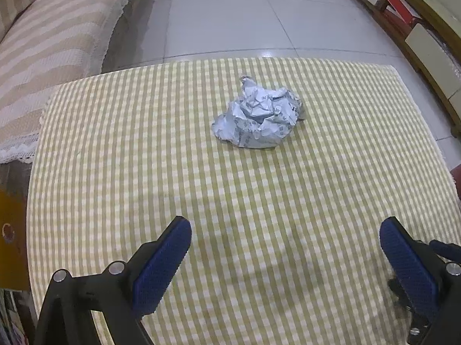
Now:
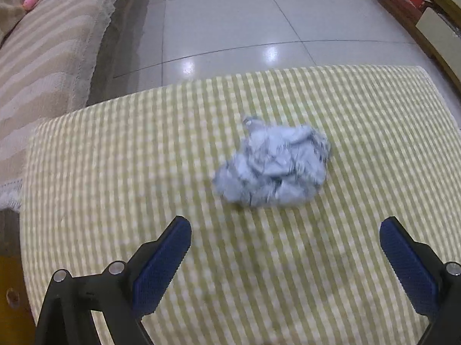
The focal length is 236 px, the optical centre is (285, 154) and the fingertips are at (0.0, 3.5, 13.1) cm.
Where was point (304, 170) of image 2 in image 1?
[280, 113]
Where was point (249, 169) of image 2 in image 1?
[241, 111]
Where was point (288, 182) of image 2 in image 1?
[268, 120]
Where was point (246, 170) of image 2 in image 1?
[238, 111]
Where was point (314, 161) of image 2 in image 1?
[288, 109]
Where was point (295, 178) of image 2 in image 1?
[273, 117]
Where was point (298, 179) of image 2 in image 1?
[275, 118]
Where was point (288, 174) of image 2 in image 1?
[269, 116]
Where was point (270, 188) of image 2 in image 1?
[255, 126]
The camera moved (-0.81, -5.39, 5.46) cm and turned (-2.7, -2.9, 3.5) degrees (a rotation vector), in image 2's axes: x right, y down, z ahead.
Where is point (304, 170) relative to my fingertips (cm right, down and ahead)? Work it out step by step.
In image 1: (280, 113)
Lens distortion: small
Without the rotation = (280, 113) rotated by (2.7, 2.9, -3.5) degrees = (289, 101)
Disparity in y = 101 - 170 = -69 px
Pixels from centre = 101 - 154 = -53 px
Depth = (focal length * move down - pixels from centre * move ahead) / disparity = (236 * (-5.39) - (-53) * 5.46) / (-69) = (-1272.04 - (-289.38)) / (-69) = -982.66 / (-69) = 14.2 cm
Right of the camera = (x - centre x) * depth / focal length = (304 - 285) * 14.2 / 236 = 1.1 cm
Down from the camera = (y - centre y) * depth / focal length = (170 - 154) * 14.2 / 236 = 1.0 cm
Offset = (right, down, depth) - fingertips = (1.1, 1.0, 14.2) - (0.0, 3.5, 13.1) = (1.1, -2.5, 1.1) cm
Would closing now pinch that exact spot? no
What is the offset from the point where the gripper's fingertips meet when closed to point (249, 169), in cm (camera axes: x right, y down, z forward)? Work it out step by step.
In image 1: (241, 111)
Lens distortion: small
Without the rotation = (241, 111) rotated by (2.7, 2.9, -3.5) degrees = (250, 102)
Disparity in y = 102 - 169 = -67 px
Pixels from centre = 102 - 154 = -52 px
Depth = (focal length * move down - pixels from centre * move ahead) / disparity = (236 * (-5.39) - (-52) * 5.46) / (-67) = (-1272.04 - (-283.92)) / (-67) = -988.12 / (-67) = 14.7 cm
Right of the camera = (x - centre x) * depth / focal length = (249 - 285) * 14.7 / 236 = -2.2 cm
Down from the camera = (y - centre y) * depth / focal length = (169 - 154) * 14.7 / 236 = 0.9 cm
Offset = (right, down, depth) - fingertips = (-2.2, 0.9, 14.7) - (0.0, 3.5, 13.1) = (-2.2, -2.6, 1.6) cm
Would closing now pinch that exact spot? no
